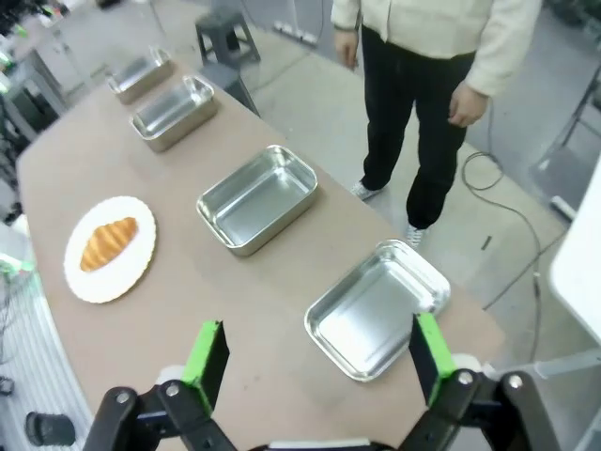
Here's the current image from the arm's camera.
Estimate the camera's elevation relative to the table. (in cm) It's 49.3cm up.
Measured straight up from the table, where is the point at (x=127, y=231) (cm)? It's 2.2cm up.
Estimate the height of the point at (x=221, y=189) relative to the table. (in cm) It's 4.2cm up.
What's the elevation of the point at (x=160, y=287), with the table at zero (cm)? It's 0.0cm up.
